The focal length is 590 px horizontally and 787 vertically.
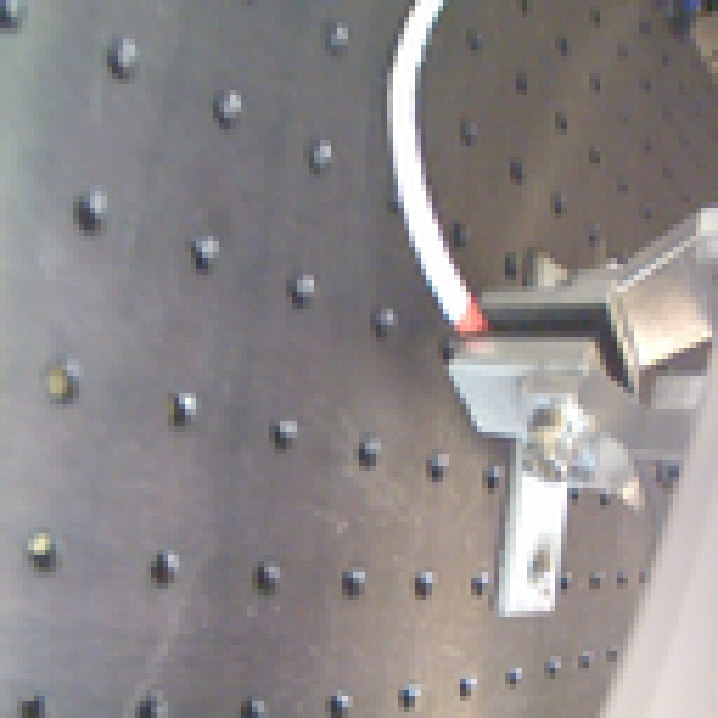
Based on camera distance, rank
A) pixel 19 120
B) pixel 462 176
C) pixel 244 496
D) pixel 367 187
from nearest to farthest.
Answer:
pixel 19 120, pixel 244 496, pixel 367 187, pixel 462 176

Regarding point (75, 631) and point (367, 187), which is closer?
point (75, 631)

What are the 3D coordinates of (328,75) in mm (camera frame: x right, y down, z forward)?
(-6, -51, 137)

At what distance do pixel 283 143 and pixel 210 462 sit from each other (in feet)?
0.18

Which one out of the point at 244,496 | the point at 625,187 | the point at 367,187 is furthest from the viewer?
the point at 625,187

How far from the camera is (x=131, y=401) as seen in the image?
0.353 ft

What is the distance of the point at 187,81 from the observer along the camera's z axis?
115mm

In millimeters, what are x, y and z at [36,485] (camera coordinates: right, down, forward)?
(-58, 17, 96)

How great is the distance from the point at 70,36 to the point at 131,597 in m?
0.08

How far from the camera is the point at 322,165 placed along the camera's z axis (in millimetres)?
136

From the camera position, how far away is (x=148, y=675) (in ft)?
0.35

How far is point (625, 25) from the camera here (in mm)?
238

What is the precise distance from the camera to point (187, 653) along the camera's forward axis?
11.3 cm

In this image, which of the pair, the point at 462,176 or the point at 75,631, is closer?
the point at 75,631

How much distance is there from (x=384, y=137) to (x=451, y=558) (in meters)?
0.09

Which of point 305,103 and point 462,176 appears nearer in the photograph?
point 305,103

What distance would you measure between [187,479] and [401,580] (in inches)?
2.47

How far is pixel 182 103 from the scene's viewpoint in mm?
114

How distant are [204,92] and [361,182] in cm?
4.3

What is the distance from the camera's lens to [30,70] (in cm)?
9.5

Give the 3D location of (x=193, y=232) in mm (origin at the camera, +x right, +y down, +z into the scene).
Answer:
(-33, -19, 116)

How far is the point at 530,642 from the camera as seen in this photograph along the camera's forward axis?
184 mm

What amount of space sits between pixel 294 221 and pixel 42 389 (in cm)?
6.1
